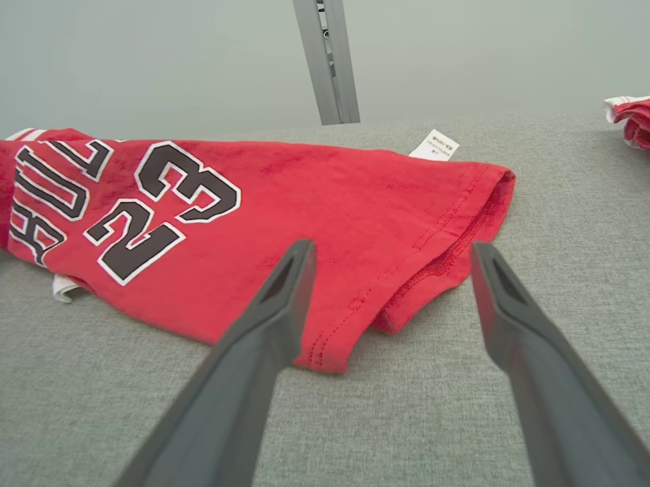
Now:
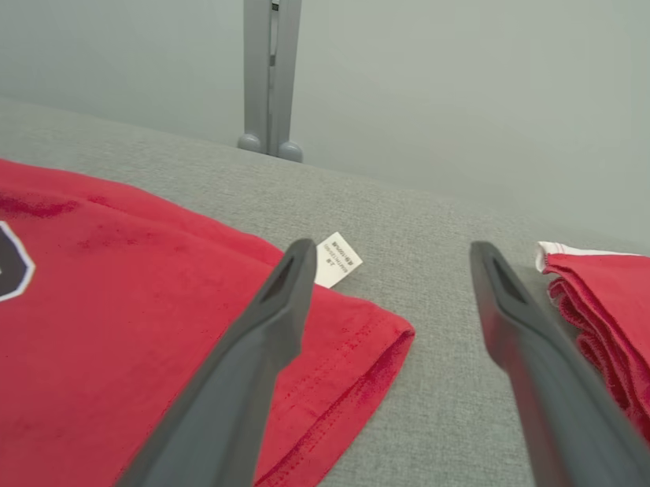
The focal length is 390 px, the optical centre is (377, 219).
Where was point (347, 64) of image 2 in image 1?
[394, 39]
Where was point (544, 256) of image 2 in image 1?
[613, 108]
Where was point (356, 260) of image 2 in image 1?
[454, 145]
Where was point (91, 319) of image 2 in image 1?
[290, 204]
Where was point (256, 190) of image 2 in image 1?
[358, 137]
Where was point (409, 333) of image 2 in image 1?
[510, 175]
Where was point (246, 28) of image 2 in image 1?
[304, 38]
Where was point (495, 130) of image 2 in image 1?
[545, 53]
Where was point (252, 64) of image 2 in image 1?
[316, 67]
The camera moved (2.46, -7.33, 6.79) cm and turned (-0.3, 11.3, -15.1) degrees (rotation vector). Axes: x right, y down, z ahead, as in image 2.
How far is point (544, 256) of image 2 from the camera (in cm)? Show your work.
Same point in image 1: (613, 108)
Lens distortion: small
Corrected for the turn = (613, 108) rotated by (0.3, -11.3, 15.1) degrees = (537, 166)
Parallax in y = 166 - 256 = -90 px
Pixels from centre = 166 - 219 = -53 px
Depth = (focal length × move down - pixels from centre × move ahead) / parallax = (390 × (-7.33) - (-53) × 6.79) / (-90) = (-2858.7 - (-359.87)) / (-90) = -2498.83 / (-90) = 27.8 cm
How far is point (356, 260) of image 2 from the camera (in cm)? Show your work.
Same point in image 1: (454, 145)
Lens distortion: small
Corrected for the turn = (454, 145) rotated by (0.3, -11.3, 15.1) degrees = (393, 157)
Parallax in y = 157 - 260 = -103 px
Pixels from centre = 157 - 219 = -62 px
Depth = (focal length × move down - pixels from centre × move ahead) / parallax = (390 × (-7.33) - (-62) × 6.79) / (-103) = (-2858.7 - (-420.98)) / (-103) = -2437.72 / (-103) = 23.7 cm
